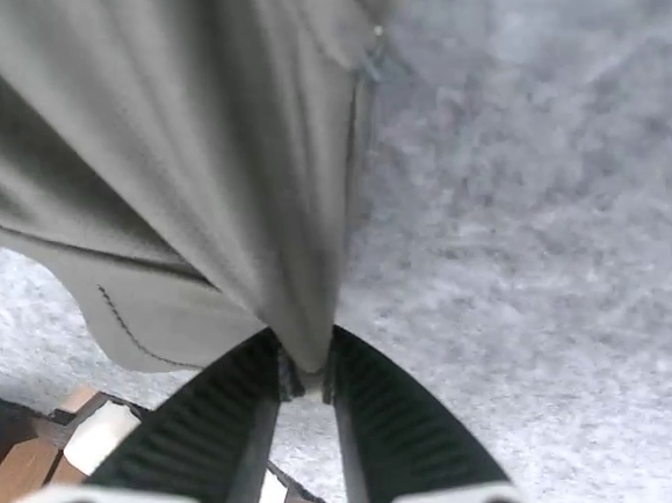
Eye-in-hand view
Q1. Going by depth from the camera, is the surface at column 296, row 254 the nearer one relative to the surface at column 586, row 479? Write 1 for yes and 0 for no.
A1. 1

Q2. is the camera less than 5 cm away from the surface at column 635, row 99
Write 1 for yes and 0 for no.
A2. 0

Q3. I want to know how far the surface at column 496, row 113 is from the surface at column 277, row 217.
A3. 5.4 cm

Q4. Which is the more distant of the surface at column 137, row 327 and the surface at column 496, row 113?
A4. the surface at column 137, row 327

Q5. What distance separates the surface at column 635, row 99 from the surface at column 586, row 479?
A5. 15.0 cm

